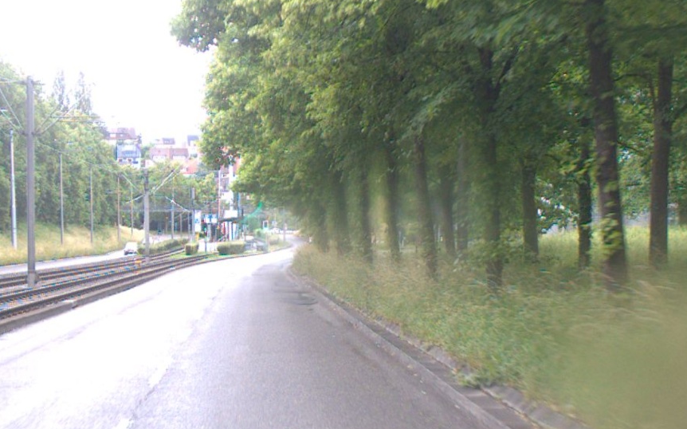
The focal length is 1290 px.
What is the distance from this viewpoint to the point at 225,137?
152 ft

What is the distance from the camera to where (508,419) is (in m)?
10.7

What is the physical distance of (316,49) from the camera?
61.4 feet

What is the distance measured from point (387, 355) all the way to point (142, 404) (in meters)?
6.24

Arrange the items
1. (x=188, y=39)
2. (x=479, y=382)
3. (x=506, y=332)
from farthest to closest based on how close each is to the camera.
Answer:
(x=188, y=39), (x=506, y=332), (x=479, y=382)

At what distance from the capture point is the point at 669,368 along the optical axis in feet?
28.7

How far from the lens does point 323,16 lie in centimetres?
1961

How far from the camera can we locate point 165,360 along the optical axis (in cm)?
1655

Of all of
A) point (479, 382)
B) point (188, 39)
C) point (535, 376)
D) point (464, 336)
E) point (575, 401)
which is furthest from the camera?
point (188, 39)

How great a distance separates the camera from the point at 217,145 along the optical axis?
4651 centimetres

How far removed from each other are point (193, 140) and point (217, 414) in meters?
36.0

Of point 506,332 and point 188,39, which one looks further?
point 188,39

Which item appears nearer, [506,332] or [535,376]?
[535,376]

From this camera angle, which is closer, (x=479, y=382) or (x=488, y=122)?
(x=479, y=382)

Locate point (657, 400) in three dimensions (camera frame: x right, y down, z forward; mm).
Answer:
(2012, 1139, 8354)

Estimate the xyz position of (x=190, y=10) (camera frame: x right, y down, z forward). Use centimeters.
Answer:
(-282, -358, 2375)

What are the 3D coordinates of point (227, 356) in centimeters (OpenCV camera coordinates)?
(-158, 184, 1739)

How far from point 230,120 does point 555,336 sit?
27.2 m

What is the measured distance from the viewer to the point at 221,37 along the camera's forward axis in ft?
87.4

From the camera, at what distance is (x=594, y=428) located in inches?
365

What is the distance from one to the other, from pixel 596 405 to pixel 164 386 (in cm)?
536

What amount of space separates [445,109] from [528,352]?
8.35 metres

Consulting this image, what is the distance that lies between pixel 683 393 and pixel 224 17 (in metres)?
17.0
